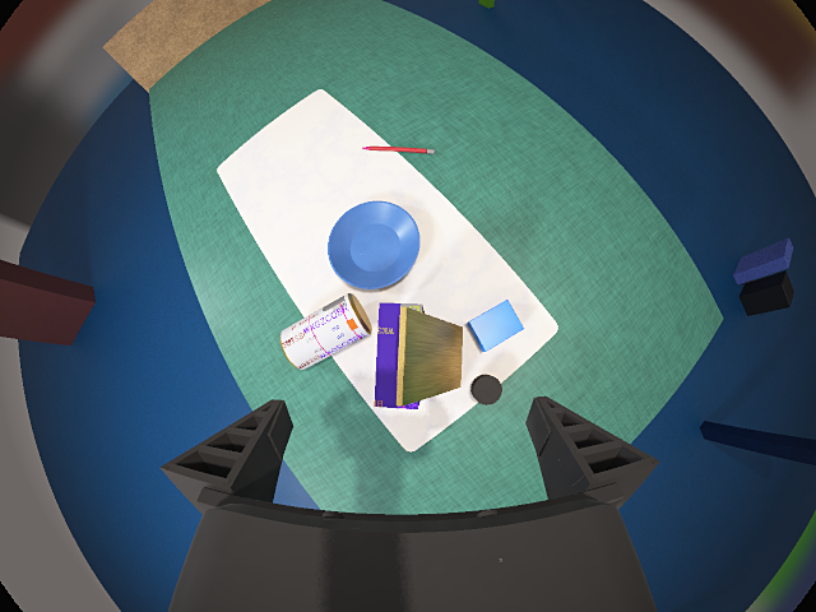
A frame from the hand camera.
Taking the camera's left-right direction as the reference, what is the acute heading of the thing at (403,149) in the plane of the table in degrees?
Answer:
9
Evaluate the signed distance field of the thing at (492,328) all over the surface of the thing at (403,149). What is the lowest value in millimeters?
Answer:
282
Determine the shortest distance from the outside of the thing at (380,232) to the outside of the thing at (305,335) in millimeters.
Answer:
13
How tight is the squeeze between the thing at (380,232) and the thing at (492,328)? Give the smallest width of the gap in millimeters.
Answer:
111
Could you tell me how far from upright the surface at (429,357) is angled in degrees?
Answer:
20
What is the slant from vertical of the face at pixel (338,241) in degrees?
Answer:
54
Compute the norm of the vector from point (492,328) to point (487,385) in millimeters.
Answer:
79
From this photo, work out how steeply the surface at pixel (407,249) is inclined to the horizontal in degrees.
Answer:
33
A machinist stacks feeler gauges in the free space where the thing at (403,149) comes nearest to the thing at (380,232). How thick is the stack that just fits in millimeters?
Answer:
117
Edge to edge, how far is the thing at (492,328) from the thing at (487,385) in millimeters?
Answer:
32
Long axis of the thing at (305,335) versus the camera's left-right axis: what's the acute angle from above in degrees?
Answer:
28
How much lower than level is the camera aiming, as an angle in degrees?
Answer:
80
